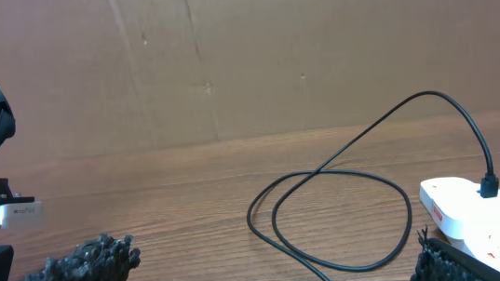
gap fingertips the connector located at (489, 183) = 27.7 cm.
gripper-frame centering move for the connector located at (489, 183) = 20.2 cm to the right, 8.3 cm down.
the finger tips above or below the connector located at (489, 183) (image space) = Below.
